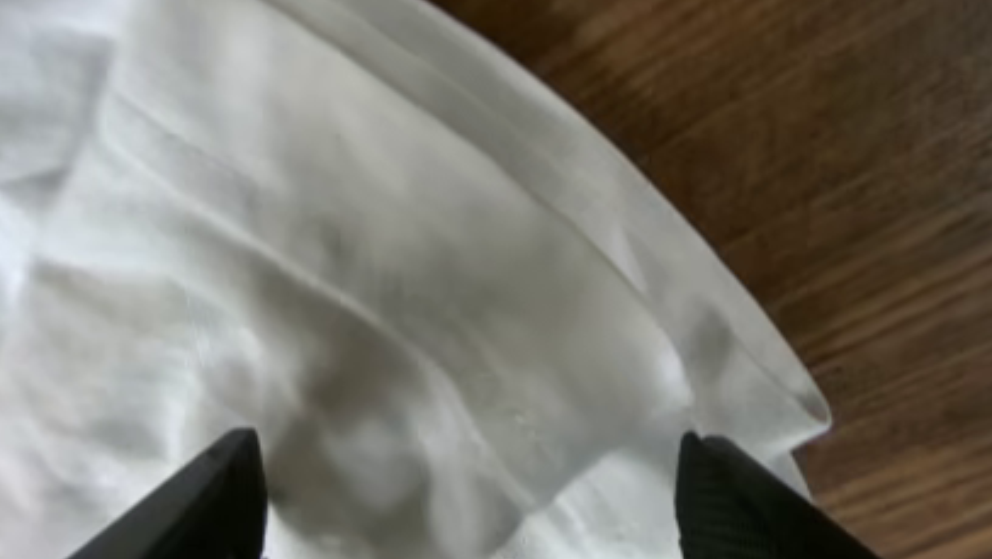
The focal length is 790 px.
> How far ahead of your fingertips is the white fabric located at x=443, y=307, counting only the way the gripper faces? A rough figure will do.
~0.02 m
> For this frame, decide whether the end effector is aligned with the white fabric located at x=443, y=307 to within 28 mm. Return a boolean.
true
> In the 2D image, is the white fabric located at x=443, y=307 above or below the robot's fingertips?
above
